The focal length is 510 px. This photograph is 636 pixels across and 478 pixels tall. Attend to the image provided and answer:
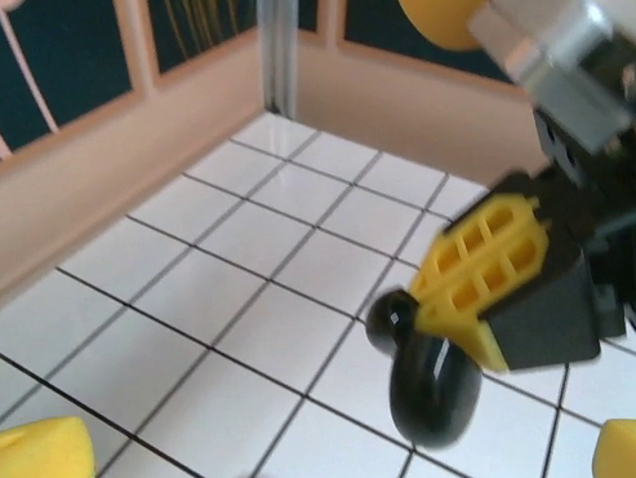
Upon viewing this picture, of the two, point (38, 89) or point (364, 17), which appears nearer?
point (38, 89)

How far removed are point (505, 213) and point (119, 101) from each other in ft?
1.676

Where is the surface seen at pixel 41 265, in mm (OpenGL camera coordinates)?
(-287, -28, -538)

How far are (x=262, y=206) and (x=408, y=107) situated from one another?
0.920 ft

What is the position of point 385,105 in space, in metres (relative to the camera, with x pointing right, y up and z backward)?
(0.101, 0.199, -0.768)

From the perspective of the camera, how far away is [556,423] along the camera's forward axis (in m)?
0.423

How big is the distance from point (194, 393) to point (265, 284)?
13.7 cm

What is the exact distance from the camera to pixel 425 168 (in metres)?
0.704

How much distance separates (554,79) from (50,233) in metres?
0.551

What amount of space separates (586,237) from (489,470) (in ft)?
1.007

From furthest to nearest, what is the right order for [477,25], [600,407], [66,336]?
[66,336] → [600,407] → [477,25]

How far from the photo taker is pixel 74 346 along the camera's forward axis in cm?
46.4

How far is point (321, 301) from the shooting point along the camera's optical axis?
1.695 ft

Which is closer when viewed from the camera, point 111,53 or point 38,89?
point 38,89

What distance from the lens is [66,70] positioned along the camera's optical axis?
20.04 inches

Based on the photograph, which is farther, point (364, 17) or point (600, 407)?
point (364, 17)

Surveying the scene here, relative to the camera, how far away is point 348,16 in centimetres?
72.4

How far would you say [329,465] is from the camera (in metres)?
0.391

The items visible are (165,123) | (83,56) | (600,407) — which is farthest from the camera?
(165,123)

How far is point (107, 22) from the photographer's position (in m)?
0.531

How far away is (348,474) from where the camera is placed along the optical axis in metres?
0.386

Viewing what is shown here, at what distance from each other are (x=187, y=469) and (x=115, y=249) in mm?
265

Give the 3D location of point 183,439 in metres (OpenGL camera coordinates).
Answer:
(-0.107, -0.160, -0.403)
